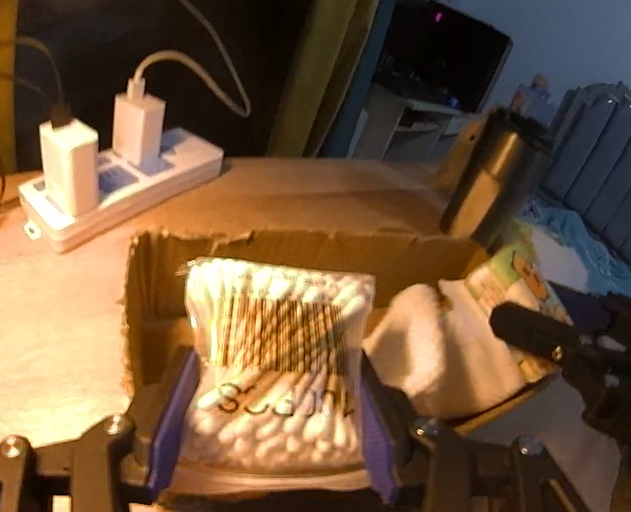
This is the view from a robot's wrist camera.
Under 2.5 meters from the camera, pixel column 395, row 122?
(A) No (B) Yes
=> B
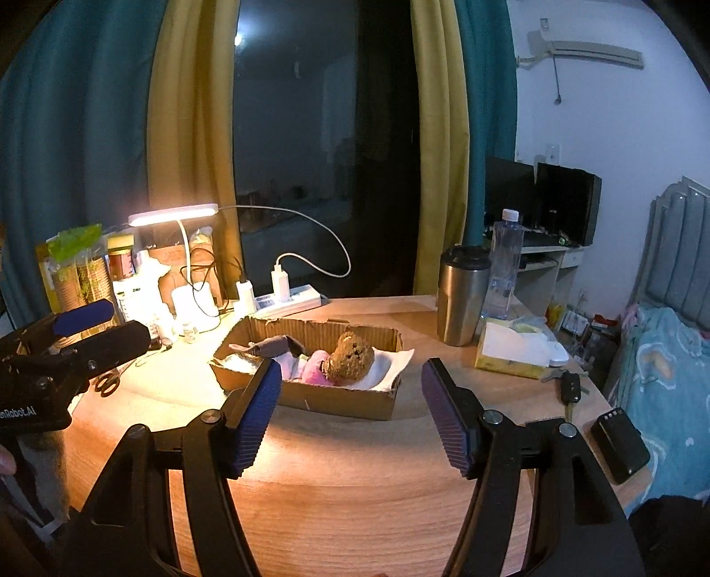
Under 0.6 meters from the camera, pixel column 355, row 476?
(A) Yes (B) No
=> A
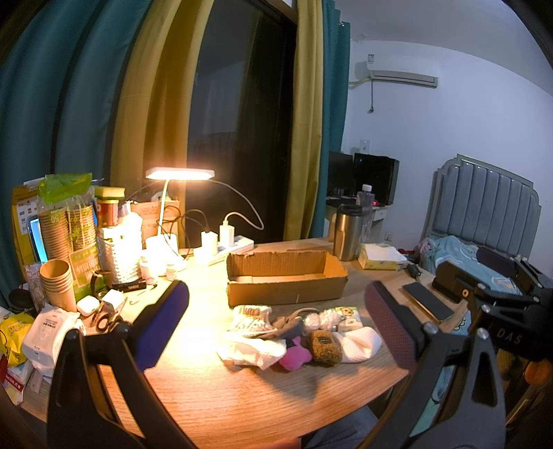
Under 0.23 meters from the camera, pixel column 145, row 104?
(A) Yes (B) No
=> B
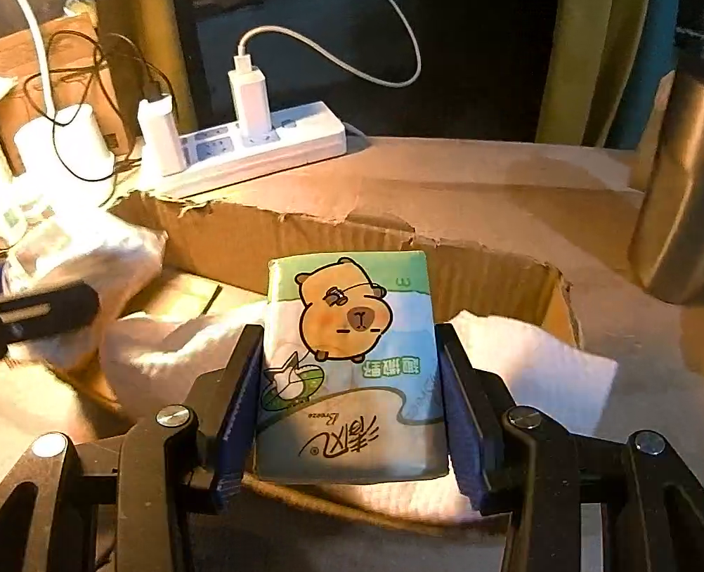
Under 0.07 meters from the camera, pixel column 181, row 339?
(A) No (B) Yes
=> A
